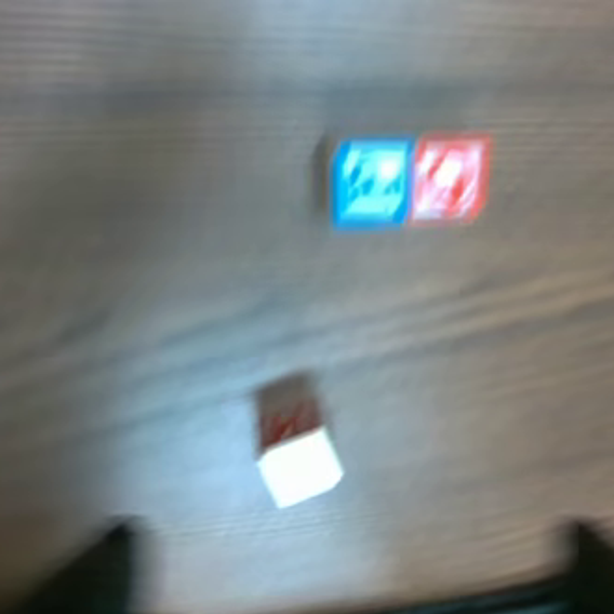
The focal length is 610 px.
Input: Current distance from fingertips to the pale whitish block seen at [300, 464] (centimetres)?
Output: 18
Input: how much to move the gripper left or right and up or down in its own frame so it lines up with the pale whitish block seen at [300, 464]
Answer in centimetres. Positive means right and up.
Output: [-2, -10]
